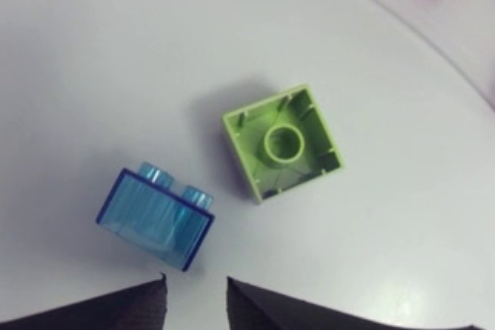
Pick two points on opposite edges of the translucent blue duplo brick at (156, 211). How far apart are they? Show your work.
Physical size ≈ 3.1 cm
Edge pixels: (113, 189), (203, 236)
Apparent size = √((203 − 113)² + (236 − 189)²) = 102 px
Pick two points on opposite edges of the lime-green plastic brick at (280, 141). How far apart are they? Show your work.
Physical size ≈ 3.2 cm
Edge pixels: (238, 159), (324, 123)
Apparent size = √((324 − 238)² + (159 − 123)²) = 93 px
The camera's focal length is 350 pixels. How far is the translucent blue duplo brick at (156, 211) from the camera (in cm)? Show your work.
Distance from the camera = focal length × physical size / apparent size = 350 × 3.1 / 102 = 10.6 cm
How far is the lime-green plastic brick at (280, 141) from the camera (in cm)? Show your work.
Distance from the camera = focal length × physical size / apparent size = 350 × 3.2 / 93 = 12.0 cm
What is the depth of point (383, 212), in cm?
12.9
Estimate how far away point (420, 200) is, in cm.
12.8
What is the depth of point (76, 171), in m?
0.135
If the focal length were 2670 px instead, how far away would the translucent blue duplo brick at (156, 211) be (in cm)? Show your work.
Distance from the camera = focal length × physical size / apparent size = 2670 × 3.1 / 102 = 81.1 cm
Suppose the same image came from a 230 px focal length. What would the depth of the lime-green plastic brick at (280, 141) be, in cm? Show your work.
Distance from the camera = focal length × physical size / apparent size = 230 × 3.2 / 93 = 7.9 cm
